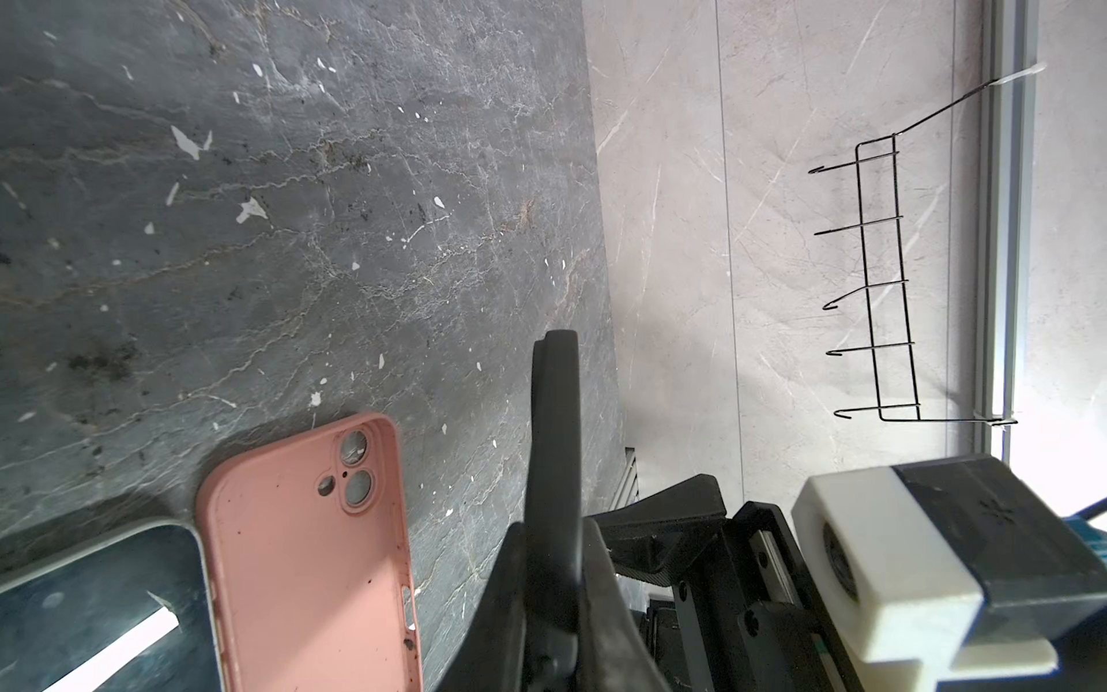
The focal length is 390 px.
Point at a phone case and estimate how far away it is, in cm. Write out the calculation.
Location: (309, 558)
Edge pixels: (209, 572), (408, 551)
Size in pixels = √((408 - 209)² + (572 - 551)²) = 200 px
Real size ≈ 8.3 cm
Depth = focal length · real size / size in pixels = 390 · 8.3 / 200 = 16.2 cm
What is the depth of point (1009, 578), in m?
0.070
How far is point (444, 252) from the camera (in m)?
0.240
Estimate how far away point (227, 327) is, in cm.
13.2
